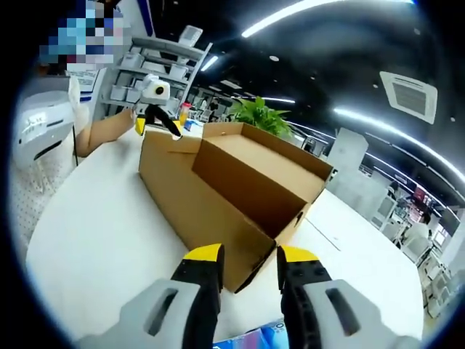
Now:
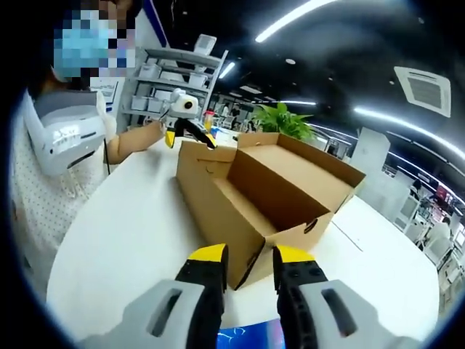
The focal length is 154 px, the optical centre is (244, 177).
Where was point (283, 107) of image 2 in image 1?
[261, 102]
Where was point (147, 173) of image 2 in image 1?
[115, 165]
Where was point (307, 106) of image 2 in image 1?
[287, 104]
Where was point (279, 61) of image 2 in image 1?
[263, 57]
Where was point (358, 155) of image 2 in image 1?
[335, 154]
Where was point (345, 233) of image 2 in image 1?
[321, 231]
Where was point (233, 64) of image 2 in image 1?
[216, 57]
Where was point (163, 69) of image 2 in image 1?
[145, 59]
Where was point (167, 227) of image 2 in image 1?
[130, 223]
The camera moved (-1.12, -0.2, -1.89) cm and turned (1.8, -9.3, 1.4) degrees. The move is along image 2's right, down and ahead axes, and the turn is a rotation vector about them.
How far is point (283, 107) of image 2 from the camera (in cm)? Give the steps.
In image 1: (261, 102)
Lens distortion: too large to triangulate
Estimated depth ≈ 74.7 cm
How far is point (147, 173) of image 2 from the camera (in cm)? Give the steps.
In image 1: (115, 165)
Lens distortion: too large to triangulate
Estimated depth ≈ 31.4 cm
